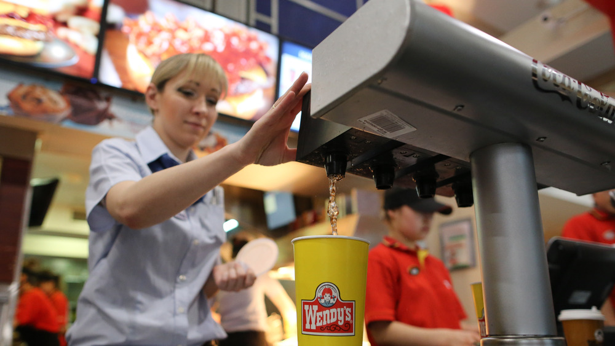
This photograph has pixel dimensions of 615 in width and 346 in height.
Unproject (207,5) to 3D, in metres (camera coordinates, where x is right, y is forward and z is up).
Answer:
(-0.67, 3.02, 1.12)

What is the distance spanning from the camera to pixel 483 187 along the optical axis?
53 cm

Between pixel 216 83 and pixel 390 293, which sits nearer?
pixel 216 83

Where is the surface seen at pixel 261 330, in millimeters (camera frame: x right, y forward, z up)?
(-252, 2445, -859)

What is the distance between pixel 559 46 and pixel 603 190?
3140 millimetres

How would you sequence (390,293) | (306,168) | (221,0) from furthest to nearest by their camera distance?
(221,0), (306,168), (390,293)

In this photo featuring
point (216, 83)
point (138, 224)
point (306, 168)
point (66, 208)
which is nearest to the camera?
point (138, 224)

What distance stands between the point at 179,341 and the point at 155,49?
6.66 feet

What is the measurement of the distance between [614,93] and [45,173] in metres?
4.74

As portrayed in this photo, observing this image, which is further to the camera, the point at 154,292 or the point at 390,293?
the point at 390,293

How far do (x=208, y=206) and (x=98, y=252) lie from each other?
26 cm

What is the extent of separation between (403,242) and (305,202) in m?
1.35

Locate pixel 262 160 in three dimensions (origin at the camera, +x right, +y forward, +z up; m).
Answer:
(-0.08, 0.79, 0.02)

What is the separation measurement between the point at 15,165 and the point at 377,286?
233 cm

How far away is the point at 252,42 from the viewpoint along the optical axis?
2820 mm

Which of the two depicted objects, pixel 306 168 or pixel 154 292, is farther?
pixel 306 168

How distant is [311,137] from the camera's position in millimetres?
610

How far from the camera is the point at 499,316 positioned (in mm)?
484

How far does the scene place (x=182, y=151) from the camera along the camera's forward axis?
1119 millimetres

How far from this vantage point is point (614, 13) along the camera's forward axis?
2.49 m

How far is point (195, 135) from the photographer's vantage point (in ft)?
3.59

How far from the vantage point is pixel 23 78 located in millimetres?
2316

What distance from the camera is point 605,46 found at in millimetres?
3170
